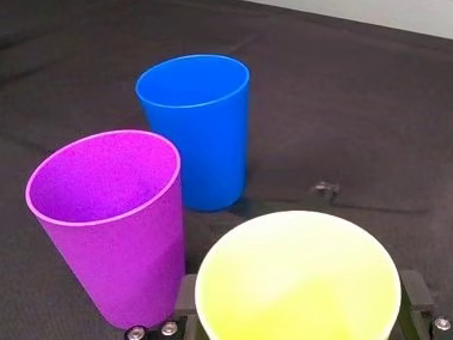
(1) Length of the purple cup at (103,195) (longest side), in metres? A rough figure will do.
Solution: 0.09 m
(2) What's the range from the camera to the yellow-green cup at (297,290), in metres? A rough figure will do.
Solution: 0.18 m
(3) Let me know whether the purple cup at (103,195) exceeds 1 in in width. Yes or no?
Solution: Yes
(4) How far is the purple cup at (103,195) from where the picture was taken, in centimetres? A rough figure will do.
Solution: 24 cm
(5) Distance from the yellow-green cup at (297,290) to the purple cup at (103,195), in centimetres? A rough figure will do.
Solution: 11 cm
